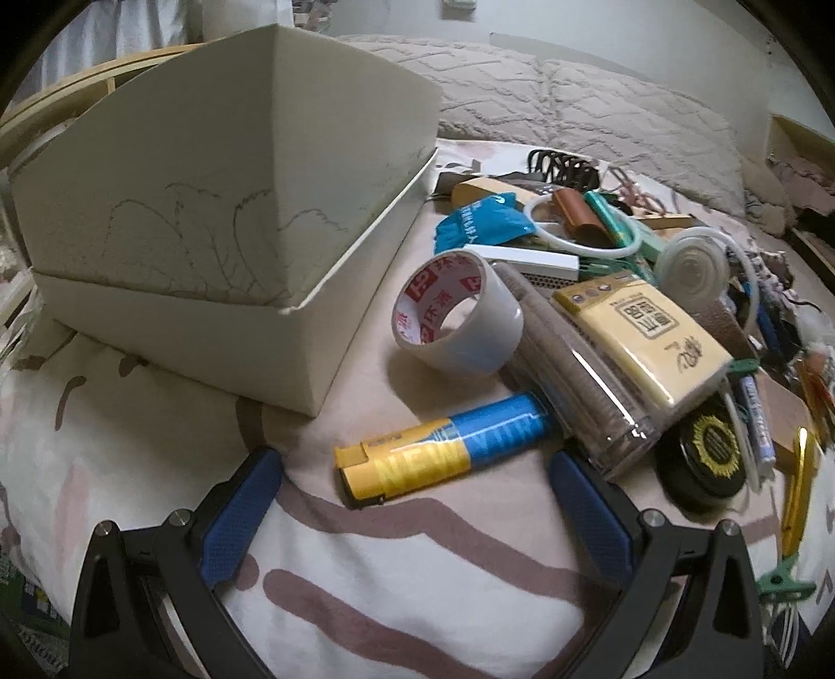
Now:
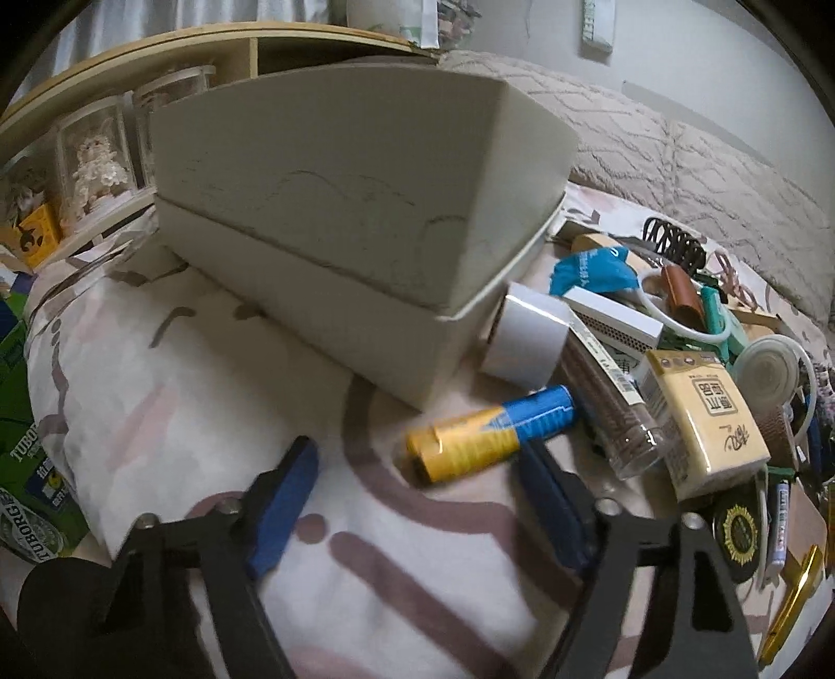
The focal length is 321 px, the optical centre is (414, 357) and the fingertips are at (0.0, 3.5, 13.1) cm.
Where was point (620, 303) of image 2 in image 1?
[518, 248]
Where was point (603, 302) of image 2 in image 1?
[500, 250]
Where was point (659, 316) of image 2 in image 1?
[561, 246]
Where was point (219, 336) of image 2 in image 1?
[109, 399]
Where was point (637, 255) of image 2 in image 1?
[523, 187]
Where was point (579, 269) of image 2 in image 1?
[463, 226]
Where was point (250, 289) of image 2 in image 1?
[122, 340]
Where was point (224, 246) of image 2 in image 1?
[89, 305]
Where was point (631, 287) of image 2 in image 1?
[527, 231]
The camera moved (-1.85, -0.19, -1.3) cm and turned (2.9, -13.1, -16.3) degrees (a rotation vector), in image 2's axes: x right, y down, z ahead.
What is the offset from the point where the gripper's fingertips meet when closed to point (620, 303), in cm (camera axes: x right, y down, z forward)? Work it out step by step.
Same point in image 1: (518, 248)
Lens distortion: too large to triangulate
Estimated depth ≈ 17.3 cm
Right of the camera ≈ 13.2 cm
Down from the camera ≈ -3.5 cm
From the fingertips = (right, down, depth) - fingertips = (13.2, -3.5, 17.3) - (0.0, 3.5, 13.1) = (13.2, -7.0, 4.2) cm
Between the fingers? no
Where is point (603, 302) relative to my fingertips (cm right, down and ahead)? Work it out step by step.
Same point in image 1: (500, 250)
Lens distortion: too large to triangulate
Estimated depth ≈ 16.9 cm
Right of the camera ≈ 11.5 cm
Down from the camera ≈ -3.4 cm
From the fingertips = (right, down, depth) - fingertips = (11.5, -3.4, 16.9) - (0.0, 3.5, 13.1) = (11.5, -6.9, 3.8) cm
Between the fingers? no
